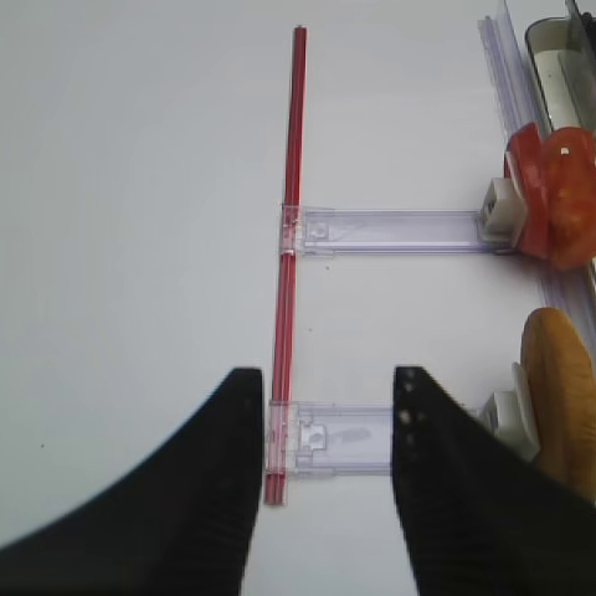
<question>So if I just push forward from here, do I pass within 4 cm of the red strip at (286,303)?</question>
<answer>No.</answer>
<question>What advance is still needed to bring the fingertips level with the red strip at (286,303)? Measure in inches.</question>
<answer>9.6 in.</answer>
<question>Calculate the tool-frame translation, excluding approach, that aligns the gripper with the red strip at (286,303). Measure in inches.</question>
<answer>0.9 in to the left and 3.5 in down.</answer>
